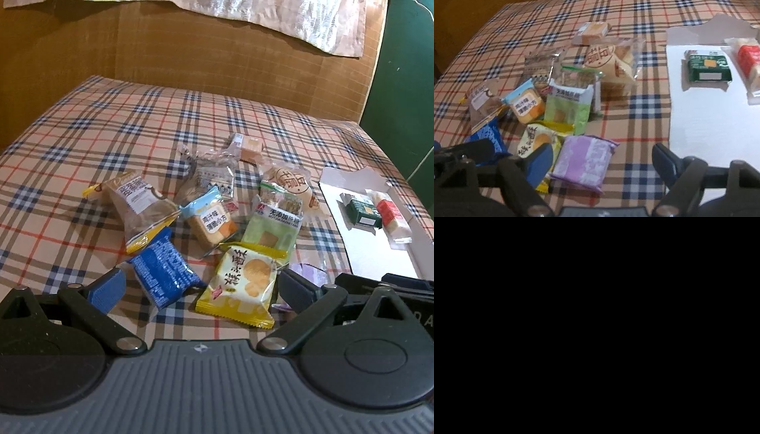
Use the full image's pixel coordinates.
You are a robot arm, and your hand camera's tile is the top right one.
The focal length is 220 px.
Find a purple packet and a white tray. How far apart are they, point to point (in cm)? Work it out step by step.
Purple packet: at (584, 162), depth ≈ 20.9 cm
White tray: at (722, 125), depth ≈ 22.5 cm
Difference in the image plane ≈ 15.9 cm
Depth difference = 22.5 − 20.9 = 1.6 cm
Distance = √(difference in the image plane² + depth difference²) = √(15.9² + 1.6²) = 16.0 cm
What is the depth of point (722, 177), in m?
0.08
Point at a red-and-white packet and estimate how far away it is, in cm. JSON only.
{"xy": [757, 66], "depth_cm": 23.7}
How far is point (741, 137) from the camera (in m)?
0.21
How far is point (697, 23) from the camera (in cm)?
38.2
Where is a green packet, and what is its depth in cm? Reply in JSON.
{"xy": [707, 70], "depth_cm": 25.9}
